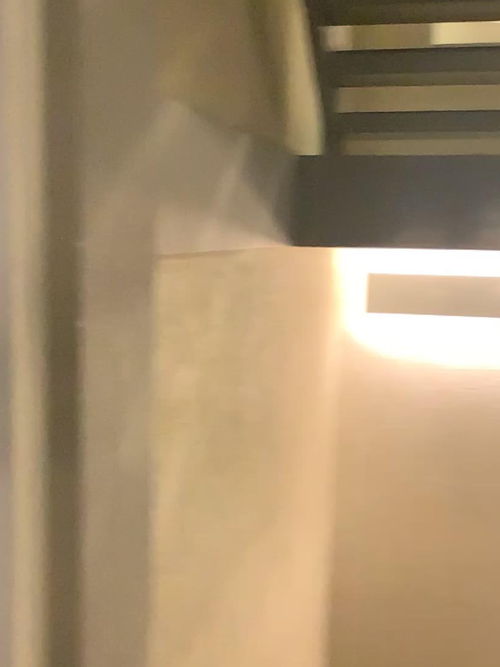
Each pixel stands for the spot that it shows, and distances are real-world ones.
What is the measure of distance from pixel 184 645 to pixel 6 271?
1309 mm

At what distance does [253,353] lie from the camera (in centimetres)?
327

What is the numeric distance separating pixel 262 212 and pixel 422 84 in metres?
0.92

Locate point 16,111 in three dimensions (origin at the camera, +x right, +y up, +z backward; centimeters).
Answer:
(-39, 37, -164)

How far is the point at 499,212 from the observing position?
3.73 meters

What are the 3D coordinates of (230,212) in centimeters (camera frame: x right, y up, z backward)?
(-5, 33, -266)

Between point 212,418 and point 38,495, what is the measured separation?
1083 mm

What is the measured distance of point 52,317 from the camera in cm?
173

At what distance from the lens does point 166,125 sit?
2113 mm

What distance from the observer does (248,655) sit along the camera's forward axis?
10.5 ft

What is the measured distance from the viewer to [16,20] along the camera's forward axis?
1623mm

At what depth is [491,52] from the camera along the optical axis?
3.34m

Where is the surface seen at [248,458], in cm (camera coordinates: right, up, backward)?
(0, -41, -318)

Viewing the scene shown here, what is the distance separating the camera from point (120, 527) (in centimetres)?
194

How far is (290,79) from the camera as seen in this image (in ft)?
11.1
